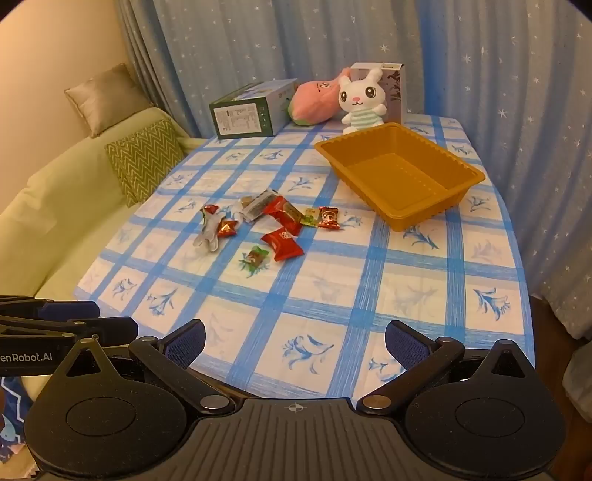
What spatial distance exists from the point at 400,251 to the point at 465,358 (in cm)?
33.0

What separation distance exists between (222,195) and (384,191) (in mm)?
334

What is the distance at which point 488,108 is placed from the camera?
0.604 m

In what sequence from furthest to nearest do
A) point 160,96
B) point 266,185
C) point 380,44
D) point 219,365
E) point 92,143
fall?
point 160,96
point 92,143
point 380,44
point 266,185
point 219,365

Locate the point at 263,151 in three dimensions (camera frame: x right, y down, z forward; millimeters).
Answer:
(-82, -276, 690)

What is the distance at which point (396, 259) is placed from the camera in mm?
379

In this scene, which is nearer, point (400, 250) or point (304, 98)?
point (400, 250)

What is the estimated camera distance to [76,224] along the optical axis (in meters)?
1.115

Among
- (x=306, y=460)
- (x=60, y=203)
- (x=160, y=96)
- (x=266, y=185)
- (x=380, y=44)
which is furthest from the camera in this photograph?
(x=160, y=96)

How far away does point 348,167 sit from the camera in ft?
1.833

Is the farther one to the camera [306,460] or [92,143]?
[92,143]

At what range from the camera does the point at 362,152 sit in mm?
555

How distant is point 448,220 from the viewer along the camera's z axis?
412 millimetres

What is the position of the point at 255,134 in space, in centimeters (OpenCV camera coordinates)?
(-11.8, -36.3, 76.3)

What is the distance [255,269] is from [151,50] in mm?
1580

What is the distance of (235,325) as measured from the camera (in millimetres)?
350

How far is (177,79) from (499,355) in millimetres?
1755

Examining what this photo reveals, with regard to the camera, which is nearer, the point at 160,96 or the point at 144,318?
the point at 144,318

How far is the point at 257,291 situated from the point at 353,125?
1.602 feet

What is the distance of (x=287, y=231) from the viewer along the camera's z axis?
431mm

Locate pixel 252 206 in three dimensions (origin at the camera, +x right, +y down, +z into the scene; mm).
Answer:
(-76, -90, 492)

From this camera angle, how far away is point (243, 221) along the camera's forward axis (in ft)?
1.636

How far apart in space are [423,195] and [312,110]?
1.384ft
